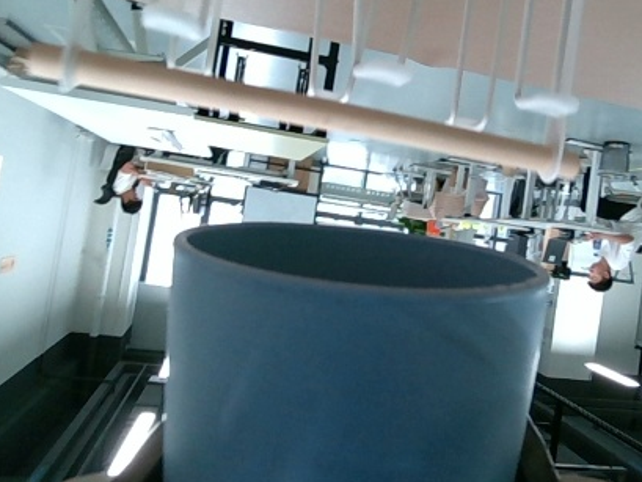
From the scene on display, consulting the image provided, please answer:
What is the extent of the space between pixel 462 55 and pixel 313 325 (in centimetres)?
43.5

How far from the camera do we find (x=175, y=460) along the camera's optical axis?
4.60 inches

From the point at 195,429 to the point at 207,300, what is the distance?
0.024m

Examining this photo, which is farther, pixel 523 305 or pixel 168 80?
pixel 168 80

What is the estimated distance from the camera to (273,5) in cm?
61.1

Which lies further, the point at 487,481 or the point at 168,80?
the point at 168,80

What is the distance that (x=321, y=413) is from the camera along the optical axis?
9.6 centimetres

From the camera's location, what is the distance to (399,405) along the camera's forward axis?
0.314ft

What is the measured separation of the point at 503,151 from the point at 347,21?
37.4cm

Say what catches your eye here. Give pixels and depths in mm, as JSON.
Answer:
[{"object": "cup", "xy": [353, 394], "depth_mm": 95}]

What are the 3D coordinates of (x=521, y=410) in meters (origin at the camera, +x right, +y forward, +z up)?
(0.037, 0.112, -0.032)

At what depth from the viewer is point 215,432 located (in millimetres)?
105

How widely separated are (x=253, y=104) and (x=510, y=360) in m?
0.186

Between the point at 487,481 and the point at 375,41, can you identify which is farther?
the point at 375,41

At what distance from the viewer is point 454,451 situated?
0.331 ft

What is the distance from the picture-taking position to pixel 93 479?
125 millimetres

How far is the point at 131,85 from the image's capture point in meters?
0.253

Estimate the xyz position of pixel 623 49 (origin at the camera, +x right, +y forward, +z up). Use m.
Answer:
(0.306, 0.574, 0.193)
